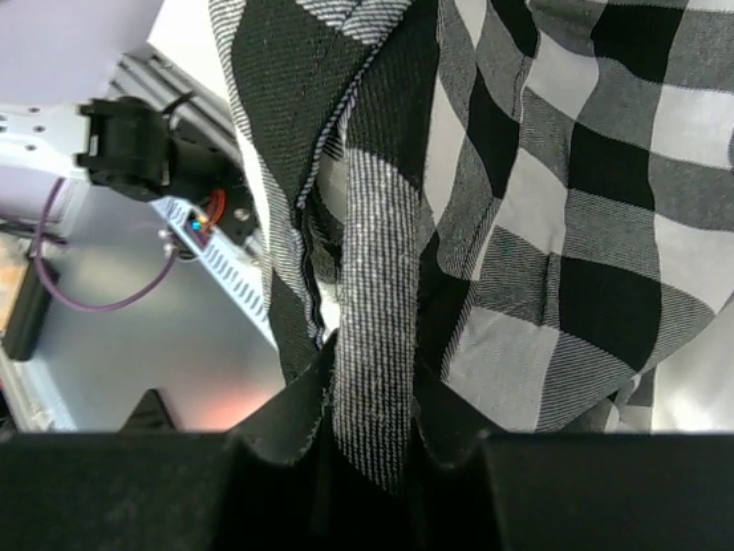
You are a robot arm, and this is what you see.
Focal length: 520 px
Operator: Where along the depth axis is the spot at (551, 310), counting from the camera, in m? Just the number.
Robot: 0.252
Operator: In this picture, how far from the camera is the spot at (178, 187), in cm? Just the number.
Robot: 54.9
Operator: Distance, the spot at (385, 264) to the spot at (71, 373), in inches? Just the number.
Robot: 32.0
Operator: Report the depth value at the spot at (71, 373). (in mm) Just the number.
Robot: 759
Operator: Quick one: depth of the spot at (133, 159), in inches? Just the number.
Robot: 19.0
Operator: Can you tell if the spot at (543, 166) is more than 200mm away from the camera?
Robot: yep
